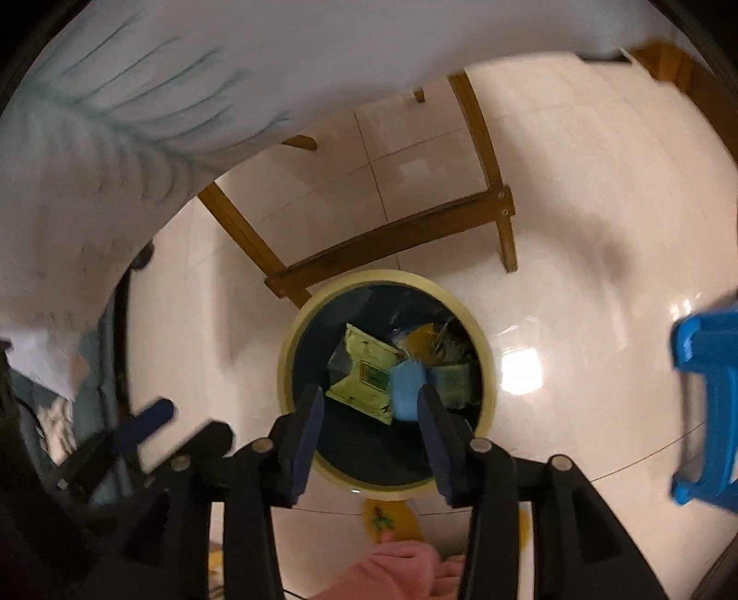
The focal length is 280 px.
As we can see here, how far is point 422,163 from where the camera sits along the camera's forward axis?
56.9 centimetres

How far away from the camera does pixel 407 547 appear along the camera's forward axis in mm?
362

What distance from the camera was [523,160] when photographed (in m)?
0.468

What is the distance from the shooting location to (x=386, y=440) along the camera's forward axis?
0.383 m

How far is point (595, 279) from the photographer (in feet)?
1.299

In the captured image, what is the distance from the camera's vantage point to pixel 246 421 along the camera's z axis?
68.5cm

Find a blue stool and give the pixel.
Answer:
[706,402]

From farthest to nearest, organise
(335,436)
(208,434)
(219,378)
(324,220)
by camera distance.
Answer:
(219,378)
(324,220)
(335,436)
(208,434)

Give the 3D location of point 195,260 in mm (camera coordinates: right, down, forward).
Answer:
(-645, -211, 884)

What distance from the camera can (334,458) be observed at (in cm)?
29.7

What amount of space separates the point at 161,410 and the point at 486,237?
21.44 inches

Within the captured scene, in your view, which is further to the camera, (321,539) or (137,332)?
(137,332)

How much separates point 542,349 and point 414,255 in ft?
0.991

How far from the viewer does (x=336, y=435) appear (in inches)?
13.38

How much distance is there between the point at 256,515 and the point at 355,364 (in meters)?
0.335

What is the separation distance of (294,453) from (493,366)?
21.0 centimetres

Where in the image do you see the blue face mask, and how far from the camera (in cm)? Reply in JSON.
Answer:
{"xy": [408, 383], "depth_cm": 37.9}

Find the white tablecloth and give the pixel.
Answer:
(116, 139)

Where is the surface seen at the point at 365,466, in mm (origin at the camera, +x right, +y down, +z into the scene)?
(-6, 176, 301)

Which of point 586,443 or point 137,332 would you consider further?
point 137,332
